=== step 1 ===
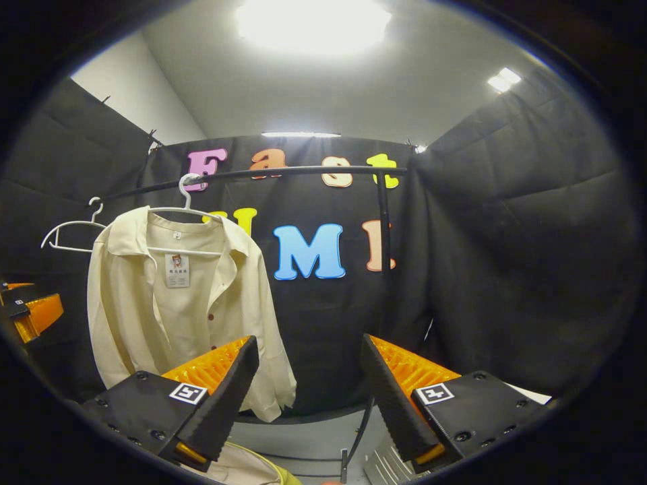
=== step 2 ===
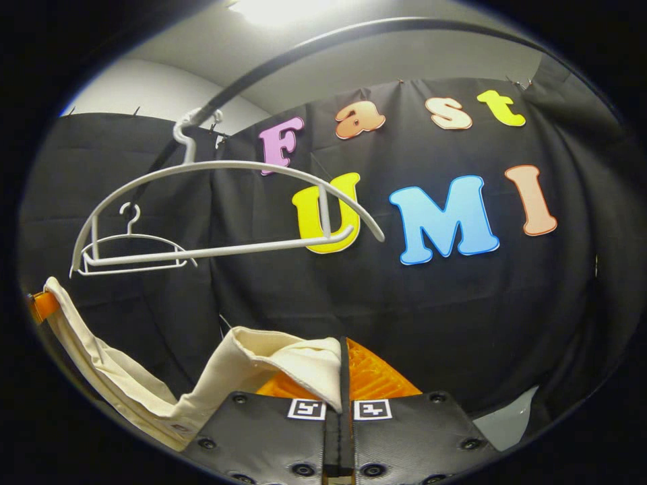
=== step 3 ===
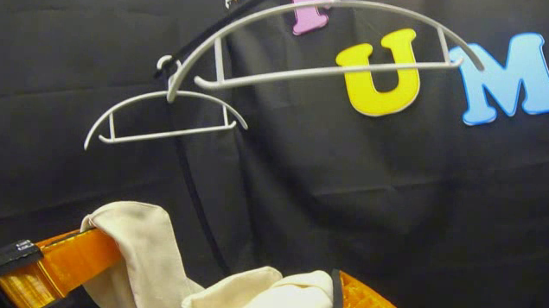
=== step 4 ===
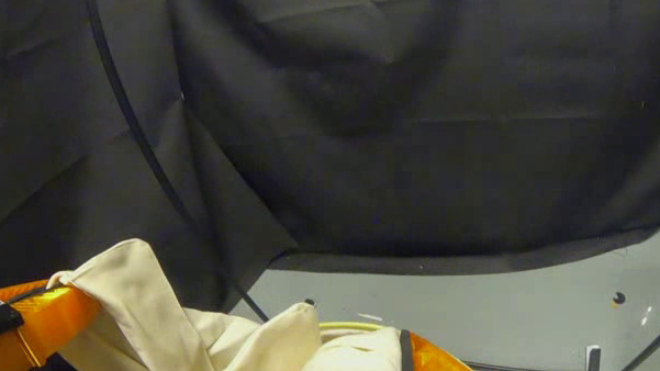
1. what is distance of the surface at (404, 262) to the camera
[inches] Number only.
43.3
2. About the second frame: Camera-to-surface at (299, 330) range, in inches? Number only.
29.1
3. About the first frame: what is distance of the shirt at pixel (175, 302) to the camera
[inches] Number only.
14.3
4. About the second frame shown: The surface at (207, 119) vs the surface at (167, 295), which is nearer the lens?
surface at (207, 119)
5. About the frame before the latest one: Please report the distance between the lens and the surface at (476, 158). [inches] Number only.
24.8
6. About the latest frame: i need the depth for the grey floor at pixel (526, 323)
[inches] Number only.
33.0
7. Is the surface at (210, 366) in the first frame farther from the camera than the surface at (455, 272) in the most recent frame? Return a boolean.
False
